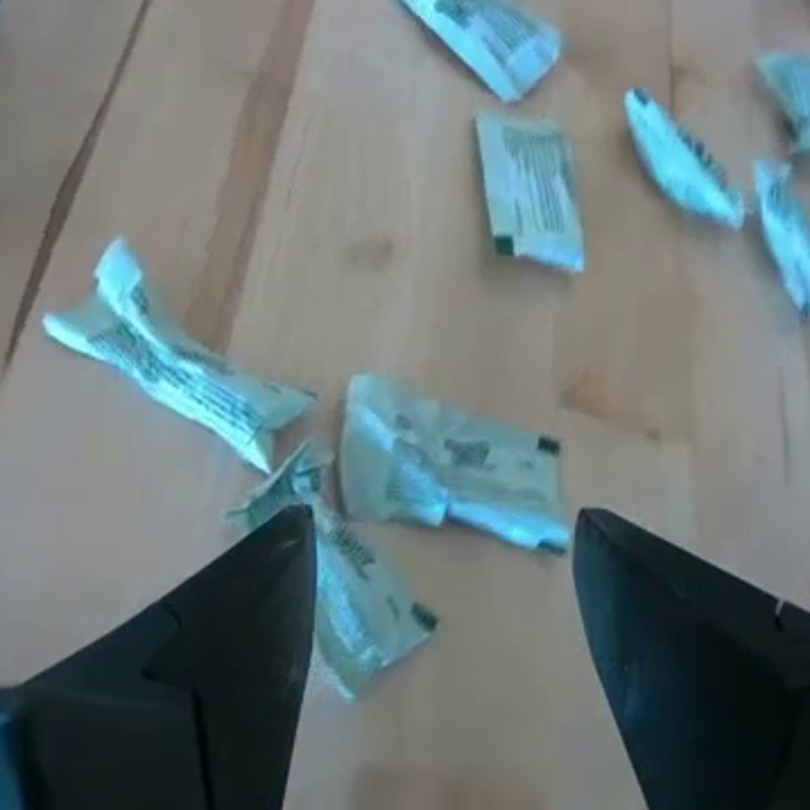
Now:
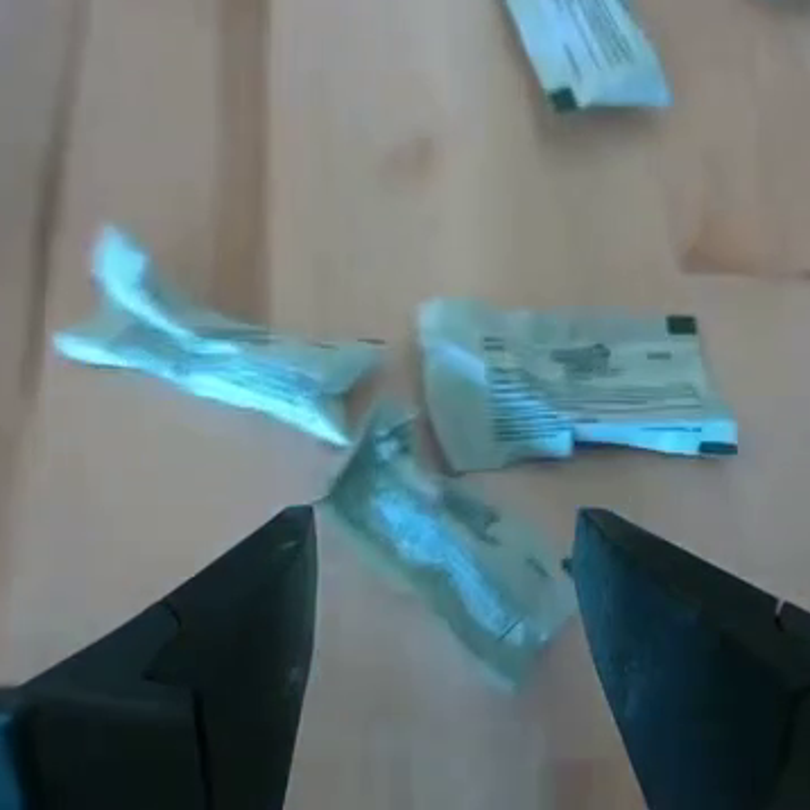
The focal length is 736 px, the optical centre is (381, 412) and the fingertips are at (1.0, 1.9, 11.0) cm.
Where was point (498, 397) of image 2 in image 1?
[398, 464]
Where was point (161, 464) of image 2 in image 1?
[111, 449]
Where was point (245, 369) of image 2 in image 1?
[204, 389]
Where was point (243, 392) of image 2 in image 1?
[197, 407]
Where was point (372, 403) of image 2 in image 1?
[297, 444]
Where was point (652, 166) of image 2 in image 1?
[558, 316]
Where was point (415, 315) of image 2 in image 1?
[347, 382]
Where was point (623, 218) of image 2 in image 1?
[525, 350]
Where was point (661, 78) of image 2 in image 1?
[581, 250]
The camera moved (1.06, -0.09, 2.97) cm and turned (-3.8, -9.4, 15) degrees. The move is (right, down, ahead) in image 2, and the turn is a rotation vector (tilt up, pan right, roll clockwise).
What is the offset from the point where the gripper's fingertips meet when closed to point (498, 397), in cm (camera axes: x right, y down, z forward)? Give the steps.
In image 1: (398, 464)
Lens distortion: small
Corrected for the turn = (398, 464) rotated by (3.8, 9.4, -15) degrees = (526, 394)
Shift in x = 526 - 498 = 28 px
Pixels from centre = 526 - 381 = 145 px
Depth = (focal length * move right - pixels from centre * move ahead) / shift = (736 * 1.06 - 145 * 2.97) / 28 = (780.16 - 430.65) / 28 = 349.51 / 28 = 12.5 cm
Right of the camera = (x - centre x) * depth / focal length = (498 - 381) * 12.5 / 736 = 2.0 cm
Down from the camera = (y - centre y) * depth / focal length = (397 - 412) * 12.5 / 736 = -0.3 cm
Offset = (right, down, depth) - fingertips = (2.0, -0.3, 12.5) - (1.0, 1.9, 11.0) = (1.0, -2.2, 1.5) cm
Between the fingers? no
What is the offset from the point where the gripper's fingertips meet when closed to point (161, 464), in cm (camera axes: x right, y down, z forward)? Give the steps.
In image 1: (111, 449)
Lens distortion: small
Corrected for the turn = (111, 449) rotated by (3.8, 9.4, -15) degrees = (252, 450)
Shift in x = 252 - 161 = 91 px
Pixels from centre = 252 - 381 = -129 px
Depth = (focal length * move right - pixels from centre * move ahead) / shift = (736 * 1.06 - (-129) * 2.97) / 91 = (780.16 - (-383.13)) / 91 = 1163.29 / 91 = 12.8 cm
Right of the camera = (x - centre x) * depth / focal length = (161 - 381) * 12.8 / 736 = -3.8 cm
Down from the camera = (y - centre y) * depth / focal length = (464 - 412) * 12.8 / 736 = 0.9 cm
Offset = (right, down, depth) - fingertips = (-3.8, 0.9, 12.8) - (1.0, 1.9, 11.0) = (-4.8, -1.0, 1.8) cm
Between the fingers? no
